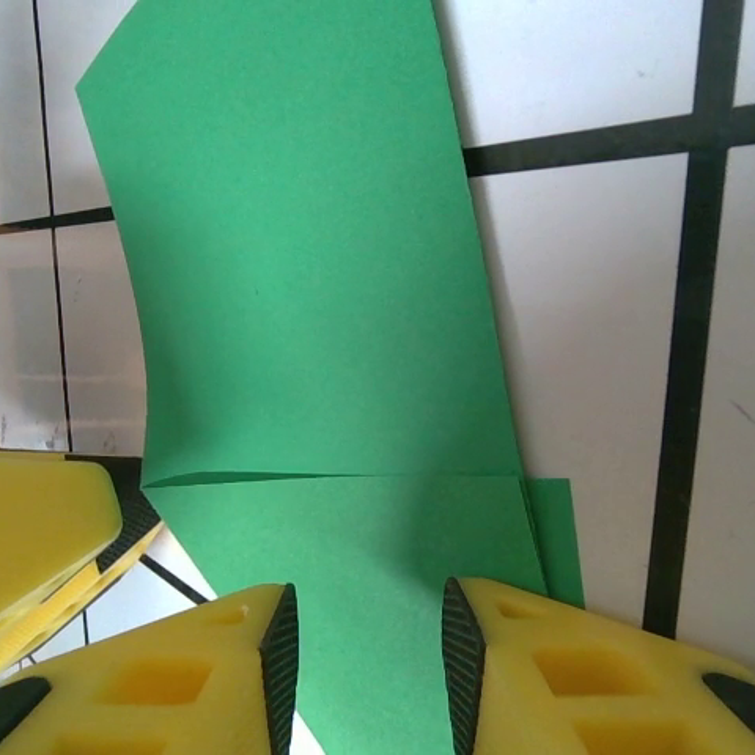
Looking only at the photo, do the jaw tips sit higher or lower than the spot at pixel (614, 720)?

In the photo, the jaw tips appear higher than the spot at pixel (614, 720).

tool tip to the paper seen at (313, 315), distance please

I'd put it at 0.051 m.

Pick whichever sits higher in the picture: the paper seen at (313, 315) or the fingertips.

In the picture, the paper seen at (313, 315) appears higher than the fingertips.

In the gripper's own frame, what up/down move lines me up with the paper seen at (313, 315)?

You'd move 0.034 m up.

